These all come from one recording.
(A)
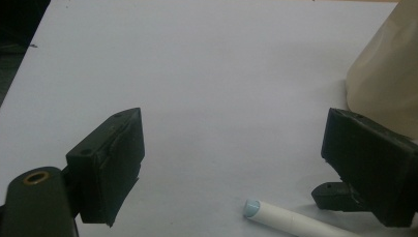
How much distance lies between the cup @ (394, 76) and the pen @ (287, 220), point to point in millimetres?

Roughly 138 mm in a straight line.

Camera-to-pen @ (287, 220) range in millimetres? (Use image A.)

139 mm.

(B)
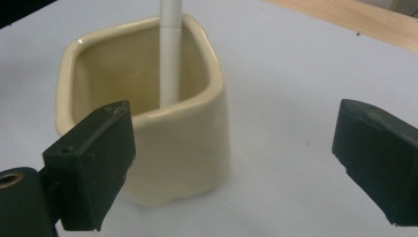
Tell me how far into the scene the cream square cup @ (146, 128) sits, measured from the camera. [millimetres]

Somewhere near 120 mm.

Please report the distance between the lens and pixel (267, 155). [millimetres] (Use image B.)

It's 214 mm away.

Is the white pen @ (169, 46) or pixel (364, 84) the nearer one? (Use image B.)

The white pen @ (169, 46), by the look of it.

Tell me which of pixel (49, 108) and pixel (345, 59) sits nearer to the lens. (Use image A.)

That's pixel (49, 108).

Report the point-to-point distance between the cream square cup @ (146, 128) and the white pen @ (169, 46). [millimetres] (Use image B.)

~57 mm

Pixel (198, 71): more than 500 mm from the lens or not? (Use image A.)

no

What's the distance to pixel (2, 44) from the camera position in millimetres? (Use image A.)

The camera is 1232 mm from pixel (2, 44).

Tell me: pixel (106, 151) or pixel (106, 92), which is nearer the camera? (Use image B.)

Pixel (106, 151) is closer to the camera.

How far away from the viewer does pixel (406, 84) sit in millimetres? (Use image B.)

It's roughly 238 mm from the lens.

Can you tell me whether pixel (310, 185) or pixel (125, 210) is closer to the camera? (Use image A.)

Closer: pixel (125, 210)

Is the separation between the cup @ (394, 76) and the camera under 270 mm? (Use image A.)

yes

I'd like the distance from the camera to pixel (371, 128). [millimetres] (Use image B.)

77 mm.

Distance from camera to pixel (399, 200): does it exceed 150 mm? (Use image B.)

no

